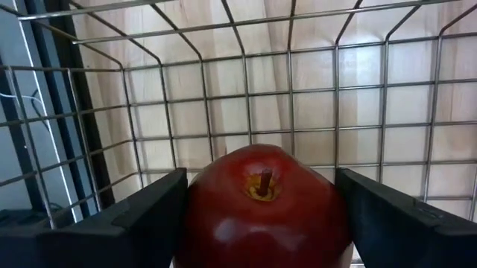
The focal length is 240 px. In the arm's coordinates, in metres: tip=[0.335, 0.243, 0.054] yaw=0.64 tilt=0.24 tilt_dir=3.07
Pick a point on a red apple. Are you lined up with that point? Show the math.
Red apple: at (264, 217)
Where the gripper would land: (262, 178)
Offset right in the image ≈ 0.003 m
Offset up in the image ≈ -0.002 m
Image right, in the arm's axes = (cos(yaw), sin(yaw)) = (cos(0.64), sin(0.64)) = (0.802, 0.597)
Image up, in the arm's axes = (-sin(yaw), cos(yaw)) = (-0.597, 0.802)
Move = offset right × image right + offset up × image up = 0.003 × (0.802, 0.597) + (-0.002) × (-0.597, 0.802) = (0.004, 0.000) m
New position = tip + move = (0.335, 0.243) + (0.004, 0.000) = (0.339, 0.243) m
Length of the move = √(0.004² + 0.000²) = 0.004 m
Lined up (within 0.02 m)? 0.004 < 0.02, so yes
